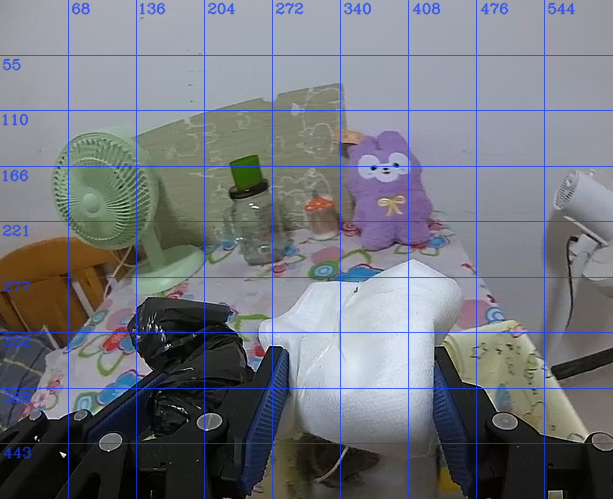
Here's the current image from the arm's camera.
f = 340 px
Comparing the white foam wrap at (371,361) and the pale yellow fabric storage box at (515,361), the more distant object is the pale yellow fabric storage box.
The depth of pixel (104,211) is 49.6 cm.
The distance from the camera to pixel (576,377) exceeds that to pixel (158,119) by 24.5 cm.
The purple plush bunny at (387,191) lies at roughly 55.0 cm from the camera.
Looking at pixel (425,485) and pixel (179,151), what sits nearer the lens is pixel (425,485).
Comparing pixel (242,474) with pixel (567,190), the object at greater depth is pixel (567,190).
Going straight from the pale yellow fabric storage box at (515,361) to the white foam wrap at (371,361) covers 17.3 cm.
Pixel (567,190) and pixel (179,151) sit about 78.8 cm from each other.
